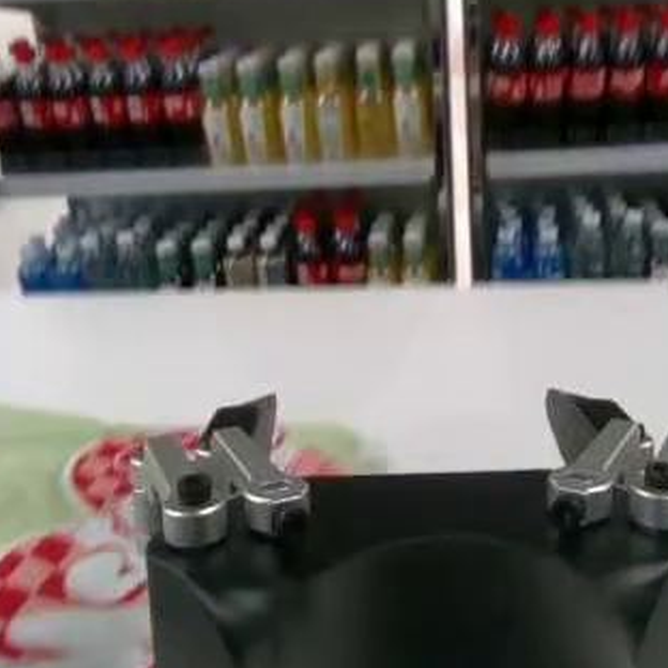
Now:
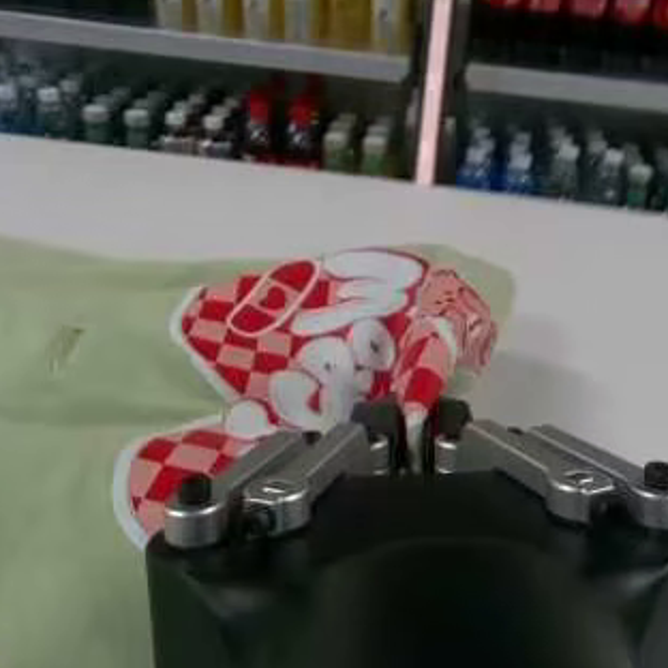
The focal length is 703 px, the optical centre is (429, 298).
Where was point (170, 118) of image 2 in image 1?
[229, 243]
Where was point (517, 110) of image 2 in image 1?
[539, 187]
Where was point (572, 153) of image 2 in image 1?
[595, 218]
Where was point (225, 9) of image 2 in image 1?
[269, 143]
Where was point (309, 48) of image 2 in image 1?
[344, 165]
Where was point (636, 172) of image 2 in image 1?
[658, 228]
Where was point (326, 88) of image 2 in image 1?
[363, 194]
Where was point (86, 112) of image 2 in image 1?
[158, 248]
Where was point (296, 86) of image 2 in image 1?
[336, 196]
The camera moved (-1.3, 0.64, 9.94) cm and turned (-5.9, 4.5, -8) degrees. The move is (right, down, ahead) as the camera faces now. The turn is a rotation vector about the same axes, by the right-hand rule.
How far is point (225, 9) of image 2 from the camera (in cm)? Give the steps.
Same point in image 1: (269, 143)
Lens distortion: small
Without the rotation = (269, 143) rotated by (5.9, -4.5, 8) degrees = (234, 35)
Shift in y = 35 - 9 = 26 px
Pixels from centre = 35 - 298 = -263 px
Depth = (focal length · move down - pixels from centre · move ahead) / shift = (703 · 0.64 - (-263) · 9.94) / 26 = (449.92 - (-2614.22)) / 26 = 3064.14 / 26 = 117.9 cm
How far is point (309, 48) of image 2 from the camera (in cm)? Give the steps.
Same point in image 1: (344, 165)
Lens distortion: small
Without the rotation = (344, 165) rotated by (5.9, -4.5, 8) degrees = (310, 71)
Shift in y = 71 - 48 = 23 px
Pixels from centre = 71 - 298 = -227 px
Depth = (focal length · move down - pixels from centre · move ahead) / shift = (703 · 0.64 - (-227) · 9.94) / 23 = (449.92 - (-2256.38)) / 23 = 2706.3 / 23 = 117.7 cm
